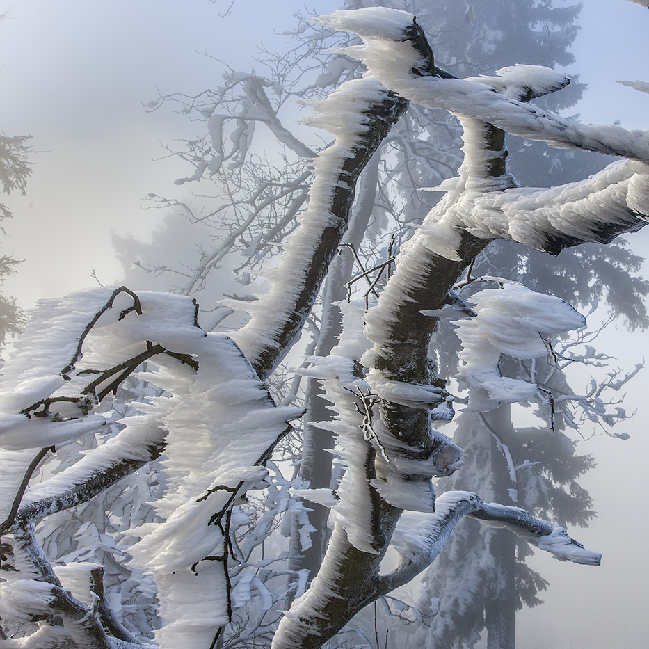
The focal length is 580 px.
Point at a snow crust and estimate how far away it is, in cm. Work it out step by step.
Position in the image: (314, 215)
Endpoints: (254, 364), (366, 78)
Apparent size = sqrt((366 - 254)^2 + (364 - 78)^2) = 307 px
Real size ≈ 127.8 cm
Depth = focal length * real size / apparent size = 580 * 127.8 / 307 = 241.4 cm
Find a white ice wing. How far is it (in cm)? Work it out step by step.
Position in the image: (204, 483)
Endpoints: (171, 645), (235, 344)
Apparent size = sqrt((235 - 171)^2 + (645 - 344)^2) = 308 px
Real size ≈ 97.8 cm
Depth = focal length * real size / apparent size = 580 * 97.8 / 308 = 184.2 cm
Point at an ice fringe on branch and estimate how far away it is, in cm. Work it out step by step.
Position in the image: (508, 337)
Endpoints: (465, 410), (543, 293)
Apparent size = sqrt((543 - 465)^2 + (410 - 293)^2) = 141 px
Real size ≈ 52.6 cm
Depth = focal length * real size / apparent size = 580 * 52.6 / 141 = 216.4 cm
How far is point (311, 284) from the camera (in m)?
2.449
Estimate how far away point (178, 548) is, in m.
1.738
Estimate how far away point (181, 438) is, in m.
1.942
